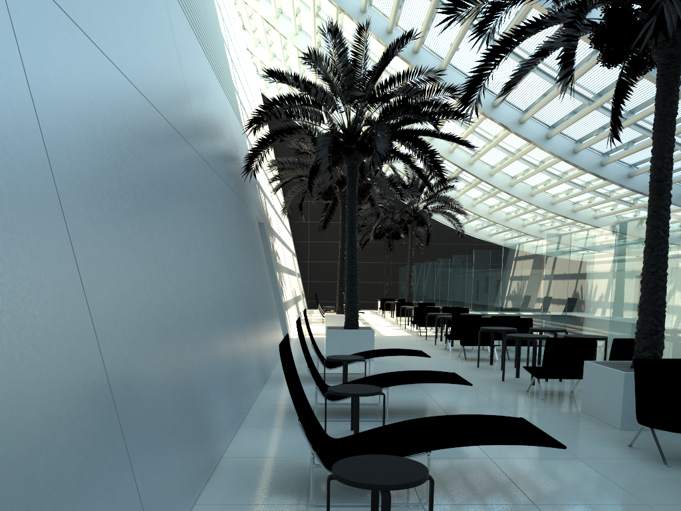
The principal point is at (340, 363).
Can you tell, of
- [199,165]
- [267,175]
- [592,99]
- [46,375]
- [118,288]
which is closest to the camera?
[46,375]

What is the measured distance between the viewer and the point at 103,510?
2689 millimetres

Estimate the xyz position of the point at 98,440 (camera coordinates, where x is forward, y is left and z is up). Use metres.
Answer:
(2.79, 1.16, -0.37)

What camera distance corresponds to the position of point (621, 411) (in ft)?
21.0

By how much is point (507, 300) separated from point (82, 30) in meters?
12.4

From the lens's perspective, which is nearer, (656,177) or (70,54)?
(70,54)

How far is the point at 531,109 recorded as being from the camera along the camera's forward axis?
1669 centimetres

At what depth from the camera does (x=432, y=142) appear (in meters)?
23.5

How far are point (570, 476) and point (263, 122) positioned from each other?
8401 mm

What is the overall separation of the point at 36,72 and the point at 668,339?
8.45 meters

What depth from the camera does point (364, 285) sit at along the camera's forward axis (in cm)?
3683

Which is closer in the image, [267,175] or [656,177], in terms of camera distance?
[656,177]

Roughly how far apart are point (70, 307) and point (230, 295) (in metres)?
4.86

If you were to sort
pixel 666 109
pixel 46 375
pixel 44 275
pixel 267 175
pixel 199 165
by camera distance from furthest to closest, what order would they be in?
pixel 267 175
pixel 199 165
pixel 666 109
pixel 44 275
pixel 46 375

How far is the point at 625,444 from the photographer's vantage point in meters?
5.83

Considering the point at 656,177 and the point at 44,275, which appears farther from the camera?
the point at 656,177

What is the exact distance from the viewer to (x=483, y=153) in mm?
21799

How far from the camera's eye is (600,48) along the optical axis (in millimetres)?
6628

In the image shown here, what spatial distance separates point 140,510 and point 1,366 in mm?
1279

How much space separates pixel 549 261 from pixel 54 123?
34.5ft

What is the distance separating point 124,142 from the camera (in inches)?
169

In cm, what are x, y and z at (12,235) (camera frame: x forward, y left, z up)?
(240, 136, 53)

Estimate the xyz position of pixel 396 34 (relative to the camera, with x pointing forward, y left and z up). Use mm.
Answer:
(17239, -1671, 9782)
